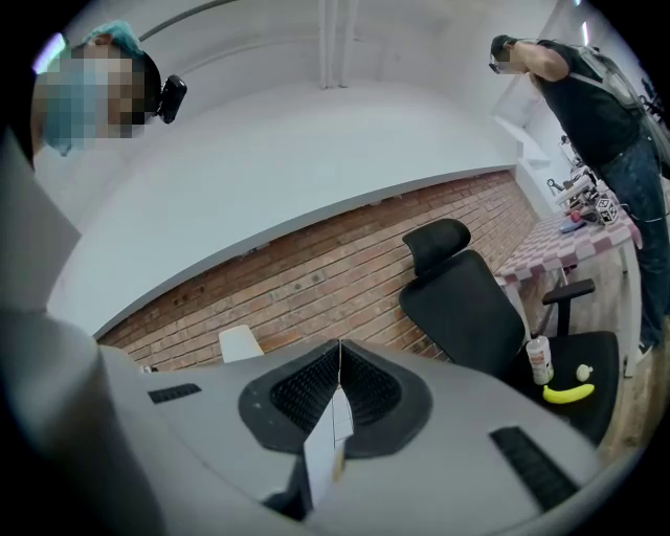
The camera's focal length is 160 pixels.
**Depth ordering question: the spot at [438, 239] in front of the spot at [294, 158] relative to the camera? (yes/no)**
Yes

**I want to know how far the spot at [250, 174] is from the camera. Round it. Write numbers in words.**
Sixty-five centimetres

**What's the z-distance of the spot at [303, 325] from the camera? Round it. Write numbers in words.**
Sixty-two centimetres

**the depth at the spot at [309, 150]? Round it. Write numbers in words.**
Seventy-two centimetres

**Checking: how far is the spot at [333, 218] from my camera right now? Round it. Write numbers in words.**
Seventy-seven centimetres

